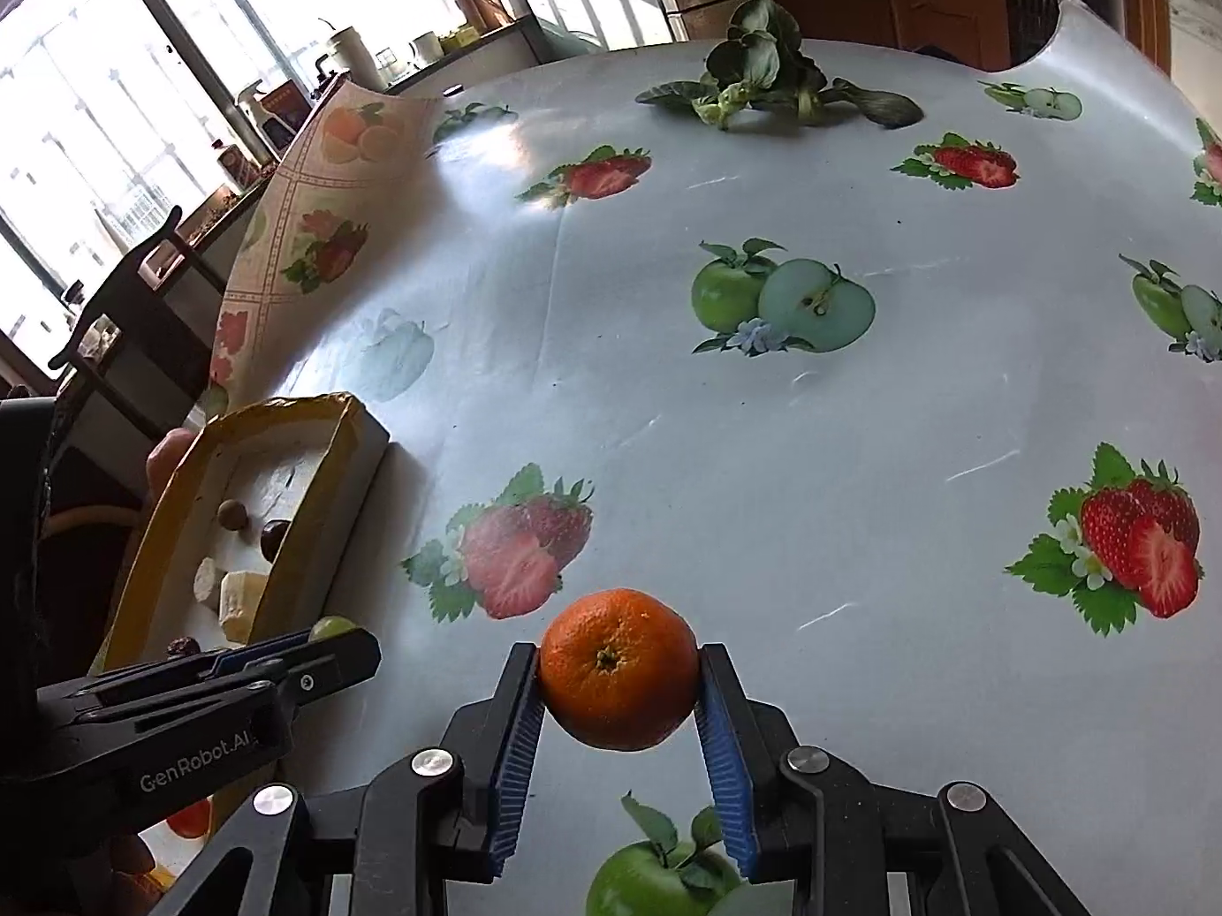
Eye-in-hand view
Between the bottle at (279, 136) and the small orange at (618, 666), the greater distance from the camera belongs to the bottle.
A gripper closing on the small orange at (618, 666) needs an opening of about 3.2 cm.
distance from the small orange at (618, 666) to the bottle at (279, 136) is roughly 153.3 cm
